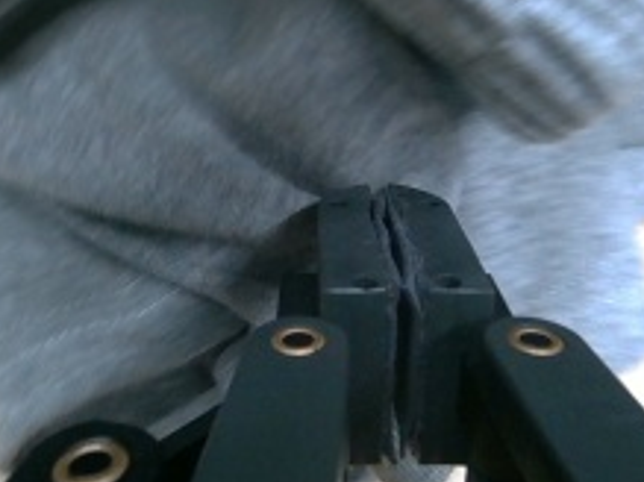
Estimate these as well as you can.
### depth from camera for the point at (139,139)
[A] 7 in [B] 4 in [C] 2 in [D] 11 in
[B]

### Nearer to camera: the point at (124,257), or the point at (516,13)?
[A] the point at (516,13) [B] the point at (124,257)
[A]

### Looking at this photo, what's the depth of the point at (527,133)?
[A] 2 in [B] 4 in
[B]

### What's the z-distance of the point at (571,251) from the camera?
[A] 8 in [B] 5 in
[B]

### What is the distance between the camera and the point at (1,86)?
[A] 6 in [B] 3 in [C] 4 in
[C]

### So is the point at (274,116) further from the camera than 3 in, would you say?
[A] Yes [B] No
[A]

